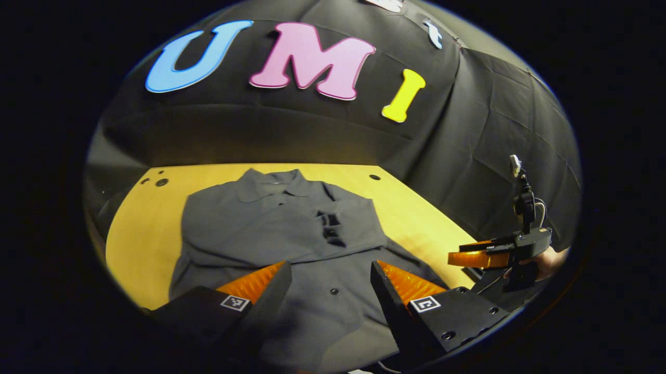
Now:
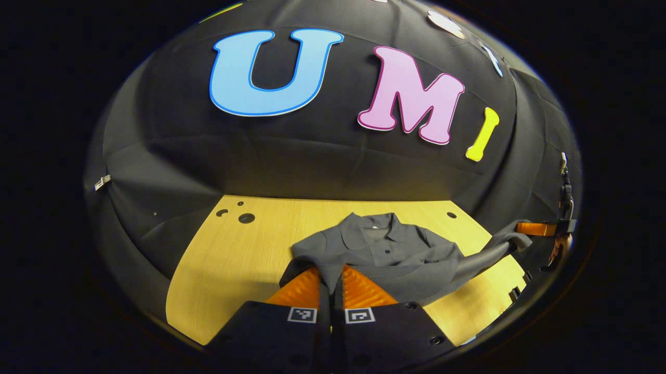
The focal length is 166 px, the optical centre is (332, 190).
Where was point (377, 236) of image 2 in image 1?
[275, 190]
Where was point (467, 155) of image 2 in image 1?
[384, 113]
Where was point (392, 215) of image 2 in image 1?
[296, 171]
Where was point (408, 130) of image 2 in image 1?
[303, 86]
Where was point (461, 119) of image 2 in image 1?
[372, 78]
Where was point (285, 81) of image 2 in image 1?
[195, 62]
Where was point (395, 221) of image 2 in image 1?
[298, 177]
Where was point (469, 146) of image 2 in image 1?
[384, 105]
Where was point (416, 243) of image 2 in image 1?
[319, 197]
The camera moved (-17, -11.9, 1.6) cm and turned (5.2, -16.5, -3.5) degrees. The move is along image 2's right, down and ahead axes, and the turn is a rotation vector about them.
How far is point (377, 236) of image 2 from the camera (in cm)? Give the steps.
In image 1: (275, 190)
Lens distortion: too large to triangulate
Estimated depth ≈ 47.5 cm
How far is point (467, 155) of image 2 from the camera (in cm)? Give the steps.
In image 1: (384, 113)
Lens distortion: too large to triangulate
Estimated depth ≈ 52.0 cm
